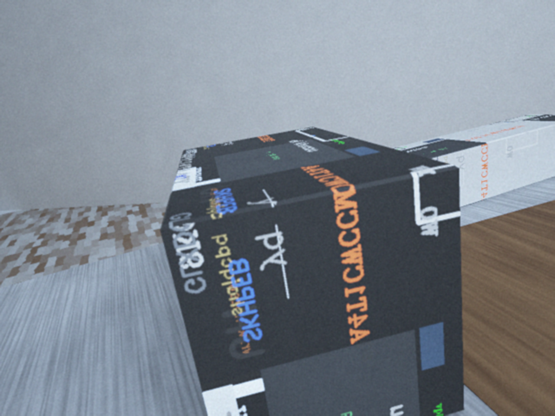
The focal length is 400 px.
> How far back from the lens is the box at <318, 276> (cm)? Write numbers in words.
Nine centimetres
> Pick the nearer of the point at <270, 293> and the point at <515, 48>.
The point at <270, 293>
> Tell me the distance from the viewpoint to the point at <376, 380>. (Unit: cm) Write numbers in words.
Ten centimetres
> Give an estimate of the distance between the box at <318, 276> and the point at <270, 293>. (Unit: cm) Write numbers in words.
One centimetre
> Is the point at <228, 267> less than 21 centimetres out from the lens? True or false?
True
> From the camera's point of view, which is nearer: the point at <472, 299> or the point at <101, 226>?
The point at <472, 299>
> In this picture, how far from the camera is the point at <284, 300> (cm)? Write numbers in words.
Nine centimetres
